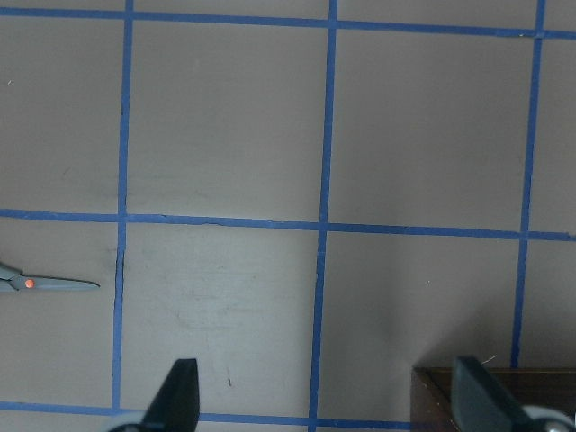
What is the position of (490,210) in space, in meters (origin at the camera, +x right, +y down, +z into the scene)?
(0.237, -0.006, 0.496)

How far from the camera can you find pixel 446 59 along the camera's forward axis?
1.610ft

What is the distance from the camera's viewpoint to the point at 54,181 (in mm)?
499

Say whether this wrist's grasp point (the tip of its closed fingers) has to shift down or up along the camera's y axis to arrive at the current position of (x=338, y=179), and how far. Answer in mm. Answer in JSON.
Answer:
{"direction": "up", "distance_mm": 101}

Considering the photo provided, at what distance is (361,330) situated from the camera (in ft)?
1.646

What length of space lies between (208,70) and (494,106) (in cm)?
34.1

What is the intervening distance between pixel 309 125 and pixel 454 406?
0.391 meters

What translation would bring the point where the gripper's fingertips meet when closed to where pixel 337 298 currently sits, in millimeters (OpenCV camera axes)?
(43, 41, 340)

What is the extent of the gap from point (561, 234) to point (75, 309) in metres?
0.591

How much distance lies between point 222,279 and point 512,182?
365 millimetres

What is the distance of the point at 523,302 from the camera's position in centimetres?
49.9

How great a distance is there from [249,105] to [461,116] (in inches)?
9.87

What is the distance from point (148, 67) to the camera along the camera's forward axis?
49.4 cm

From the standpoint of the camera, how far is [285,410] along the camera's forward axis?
50.6cm

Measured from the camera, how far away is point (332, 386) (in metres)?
0.504

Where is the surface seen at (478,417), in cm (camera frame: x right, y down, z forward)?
(5.7, 6.2, 12.7)

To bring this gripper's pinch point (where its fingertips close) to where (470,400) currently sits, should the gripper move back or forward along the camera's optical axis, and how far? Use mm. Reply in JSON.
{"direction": "back", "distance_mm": 28}

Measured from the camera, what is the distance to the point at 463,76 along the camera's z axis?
491mm

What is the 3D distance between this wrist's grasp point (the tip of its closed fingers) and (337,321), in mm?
351

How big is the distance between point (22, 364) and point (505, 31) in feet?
2.313

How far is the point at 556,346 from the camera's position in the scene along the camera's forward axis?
19.70 inches

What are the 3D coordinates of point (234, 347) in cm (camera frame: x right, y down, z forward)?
(-7.0, 16.0, 50.4)
